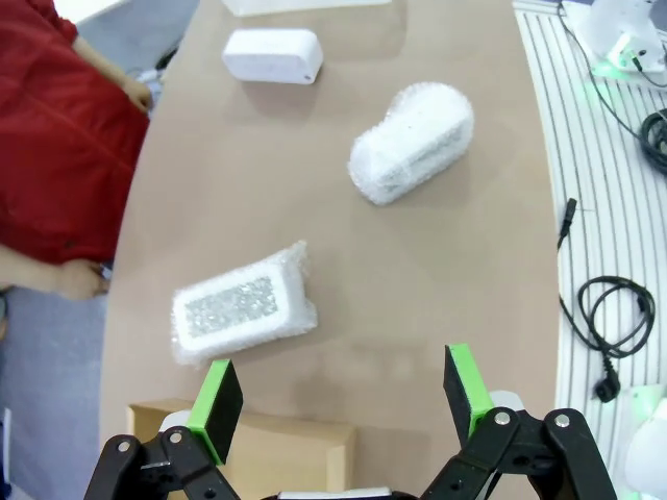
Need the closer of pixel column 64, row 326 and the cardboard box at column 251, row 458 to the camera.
the cardboard box at column 251, row 458
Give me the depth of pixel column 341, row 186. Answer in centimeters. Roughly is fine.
46 centimetres
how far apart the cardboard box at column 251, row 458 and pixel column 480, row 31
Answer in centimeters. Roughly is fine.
68 centimetres
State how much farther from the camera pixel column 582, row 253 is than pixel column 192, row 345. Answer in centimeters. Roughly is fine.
12 centimetres
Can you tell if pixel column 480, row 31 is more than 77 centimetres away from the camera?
no
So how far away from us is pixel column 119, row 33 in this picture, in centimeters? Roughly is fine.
204 centimetres
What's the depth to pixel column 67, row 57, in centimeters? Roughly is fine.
47 centimetres
